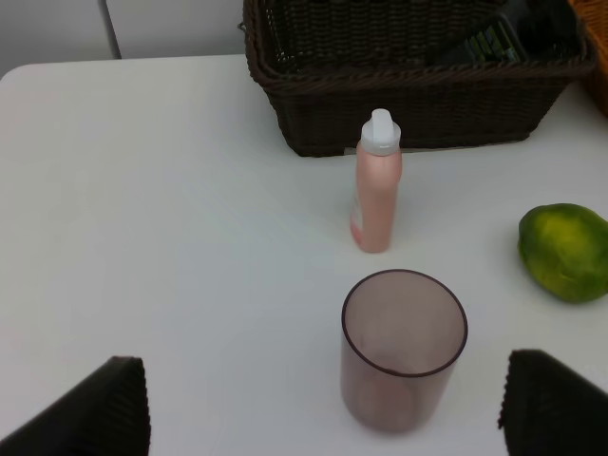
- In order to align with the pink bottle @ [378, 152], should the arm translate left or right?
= right
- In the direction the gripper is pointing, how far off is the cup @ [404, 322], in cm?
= 21.5
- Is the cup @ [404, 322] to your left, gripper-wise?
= Nope.
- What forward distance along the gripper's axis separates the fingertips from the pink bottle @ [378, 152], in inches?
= 11.6
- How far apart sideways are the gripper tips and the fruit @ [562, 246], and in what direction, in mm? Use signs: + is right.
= +178
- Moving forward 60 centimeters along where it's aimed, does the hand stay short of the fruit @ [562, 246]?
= Nope.
